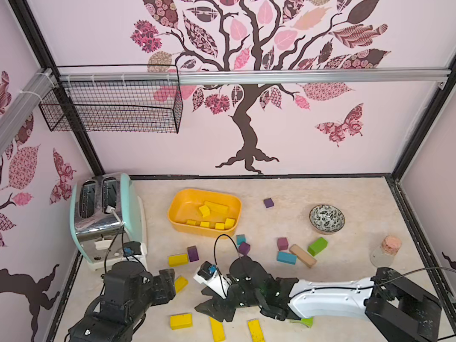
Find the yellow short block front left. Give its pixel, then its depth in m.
(181, 321), 0.855 m
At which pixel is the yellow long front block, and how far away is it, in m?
(254, 325), 0.859 m
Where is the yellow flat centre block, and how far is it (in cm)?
(216, 209), 111.6 cm
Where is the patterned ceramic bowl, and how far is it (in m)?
(325, 218), 1.089 m
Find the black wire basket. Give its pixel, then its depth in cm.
(111, 107), 123.6 cm
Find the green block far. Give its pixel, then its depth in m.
(319, 246), 1.026 m
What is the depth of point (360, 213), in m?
1.131
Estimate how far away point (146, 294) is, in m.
0.627
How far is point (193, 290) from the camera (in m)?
0.928
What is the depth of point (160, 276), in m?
0.654
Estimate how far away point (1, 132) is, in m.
0.706
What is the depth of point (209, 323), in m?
0.866
